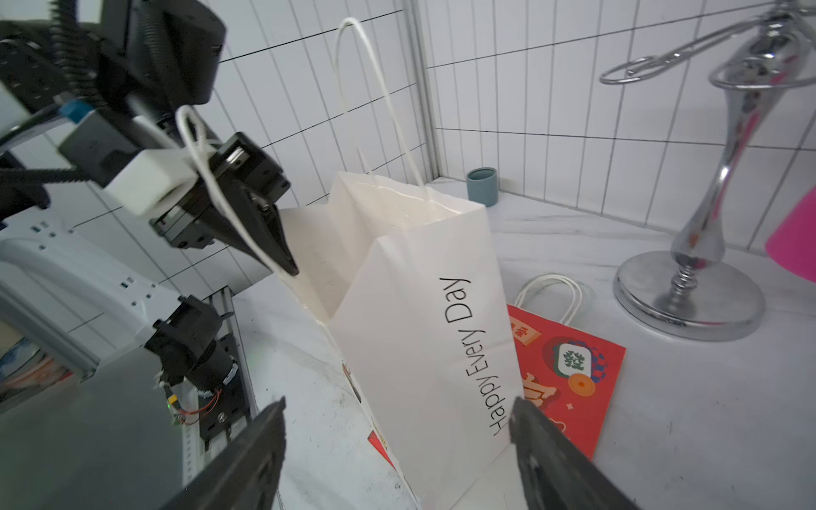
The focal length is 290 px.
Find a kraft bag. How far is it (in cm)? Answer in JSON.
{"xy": [398, 282], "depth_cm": 17.8}
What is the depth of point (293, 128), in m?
0.695
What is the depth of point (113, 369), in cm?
58.8
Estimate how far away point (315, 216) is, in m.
0.279
